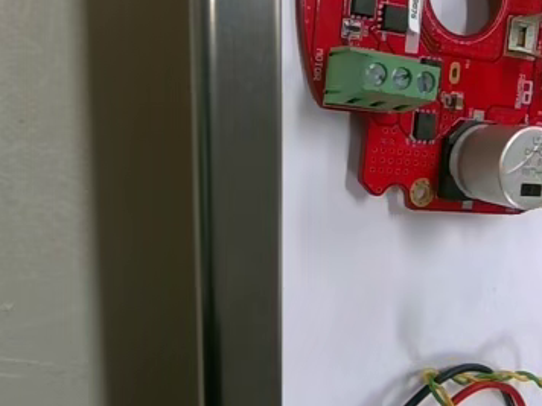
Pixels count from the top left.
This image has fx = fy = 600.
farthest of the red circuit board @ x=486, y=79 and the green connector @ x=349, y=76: red circuit board
